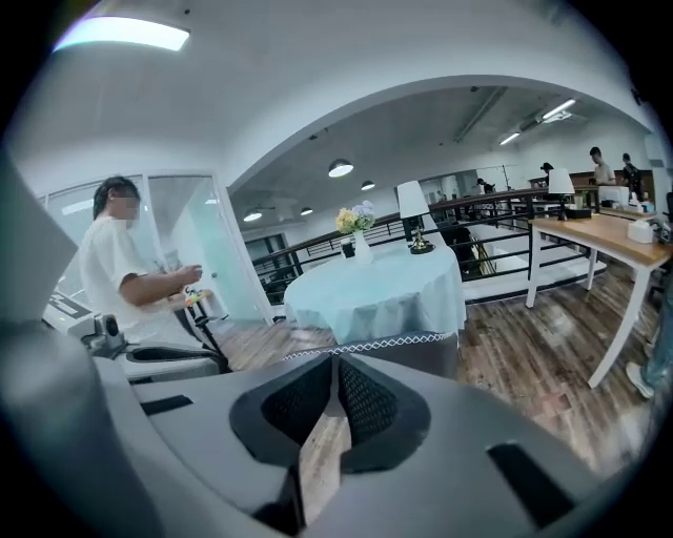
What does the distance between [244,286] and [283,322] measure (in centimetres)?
77.3

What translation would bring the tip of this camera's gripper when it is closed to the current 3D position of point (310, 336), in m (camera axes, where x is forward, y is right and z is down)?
(1.585, -0.279, 0.644)

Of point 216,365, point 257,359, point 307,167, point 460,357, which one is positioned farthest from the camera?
point 307,167

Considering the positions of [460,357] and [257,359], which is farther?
[257,359]

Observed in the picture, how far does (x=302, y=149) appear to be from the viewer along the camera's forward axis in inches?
131.02

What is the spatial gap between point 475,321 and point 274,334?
221.4cm

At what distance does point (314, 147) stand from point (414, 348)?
15.215 feet

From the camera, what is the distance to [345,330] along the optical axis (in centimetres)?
51.8

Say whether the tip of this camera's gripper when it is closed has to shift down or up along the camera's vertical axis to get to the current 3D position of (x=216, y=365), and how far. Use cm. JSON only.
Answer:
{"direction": "down", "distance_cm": 3.0}

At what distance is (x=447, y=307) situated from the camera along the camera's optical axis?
0.538 meters

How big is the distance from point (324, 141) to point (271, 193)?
2.453 meters

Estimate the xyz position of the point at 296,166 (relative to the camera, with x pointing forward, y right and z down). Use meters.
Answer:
(4.014, -1.170, -3.126)

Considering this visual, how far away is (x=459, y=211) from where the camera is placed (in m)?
4.939

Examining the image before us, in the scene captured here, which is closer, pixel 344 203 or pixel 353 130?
pixel 353 130

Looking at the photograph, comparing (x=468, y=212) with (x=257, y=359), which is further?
(x=468, y=212)

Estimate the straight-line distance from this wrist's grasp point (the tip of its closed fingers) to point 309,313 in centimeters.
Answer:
50.7

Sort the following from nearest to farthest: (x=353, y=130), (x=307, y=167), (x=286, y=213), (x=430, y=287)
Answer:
(x=430, y=287)
(x=353, y=130)
(x=307, y=167)
(x=286, y=213)

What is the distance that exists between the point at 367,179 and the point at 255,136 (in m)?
4.481

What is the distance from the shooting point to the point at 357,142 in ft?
11.592

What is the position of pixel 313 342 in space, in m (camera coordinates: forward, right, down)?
(1.581, -0.236, 0.710)

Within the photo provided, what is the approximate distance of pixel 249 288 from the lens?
209.0 cm

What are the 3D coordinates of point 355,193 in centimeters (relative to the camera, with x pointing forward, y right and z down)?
(535.9, 70.6, -291.3)

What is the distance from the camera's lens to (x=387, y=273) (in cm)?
67.3

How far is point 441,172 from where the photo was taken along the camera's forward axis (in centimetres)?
428.8

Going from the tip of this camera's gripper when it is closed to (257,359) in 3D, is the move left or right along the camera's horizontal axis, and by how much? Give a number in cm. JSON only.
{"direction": "left", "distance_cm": 87.7}

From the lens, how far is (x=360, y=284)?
2.163 feet

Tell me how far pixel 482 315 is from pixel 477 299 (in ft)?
0.696
